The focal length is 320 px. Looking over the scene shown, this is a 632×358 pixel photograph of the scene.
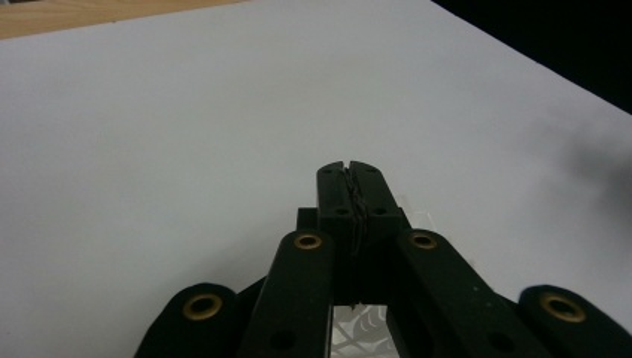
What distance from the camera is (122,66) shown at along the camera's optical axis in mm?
249

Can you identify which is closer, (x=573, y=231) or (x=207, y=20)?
(x=573, y=231)

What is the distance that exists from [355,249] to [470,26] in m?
0.470

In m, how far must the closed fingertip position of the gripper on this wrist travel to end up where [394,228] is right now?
0.035

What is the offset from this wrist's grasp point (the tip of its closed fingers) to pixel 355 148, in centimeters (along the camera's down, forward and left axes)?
(-3.1, 13.1, -2.0)

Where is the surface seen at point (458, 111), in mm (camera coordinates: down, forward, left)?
(-65, 305, -134)

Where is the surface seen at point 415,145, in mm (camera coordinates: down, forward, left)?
(-28, 261, -80)

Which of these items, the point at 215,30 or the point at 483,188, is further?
the point at 215,30

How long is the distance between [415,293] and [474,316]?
0.043 ft

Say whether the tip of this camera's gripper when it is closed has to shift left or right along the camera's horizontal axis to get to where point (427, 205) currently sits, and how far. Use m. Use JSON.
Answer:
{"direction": "right", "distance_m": 0.067}

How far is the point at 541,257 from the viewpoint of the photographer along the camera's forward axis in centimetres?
21.5

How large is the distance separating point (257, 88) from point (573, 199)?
271mm

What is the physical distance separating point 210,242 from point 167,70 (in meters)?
0.158

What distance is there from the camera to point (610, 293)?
0.683ft

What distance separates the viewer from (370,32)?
14.61 inches

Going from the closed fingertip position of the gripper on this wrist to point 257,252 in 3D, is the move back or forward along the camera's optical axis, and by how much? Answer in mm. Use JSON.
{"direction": "forward", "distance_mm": 63}

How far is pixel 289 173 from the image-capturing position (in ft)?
0.709

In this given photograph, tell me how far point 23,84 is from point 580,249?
401 millimetres

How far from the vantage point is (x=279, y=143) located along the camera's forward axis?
9.10 inches

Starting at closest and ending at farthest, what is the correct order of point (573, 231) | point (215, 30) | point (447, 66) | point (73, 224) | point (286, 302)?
point (286, 302) → point (73, 224) → point (573, 231) → point (215, 30) → point (447, 66)

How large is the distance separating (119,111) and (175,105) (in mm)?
36

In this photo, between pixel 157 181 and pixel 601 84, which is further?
pixel 601 84

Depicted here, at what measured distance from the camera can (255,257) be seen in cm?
17.5

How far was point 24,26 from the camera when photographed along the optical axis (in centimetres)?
28.9

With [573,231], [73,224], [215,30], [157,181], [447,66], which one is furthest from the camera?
[447,66]

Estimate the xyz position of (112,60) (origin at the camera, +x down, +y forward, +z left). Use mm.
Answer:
(-94, 252, 160)

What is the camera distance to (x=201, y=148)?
214 mm
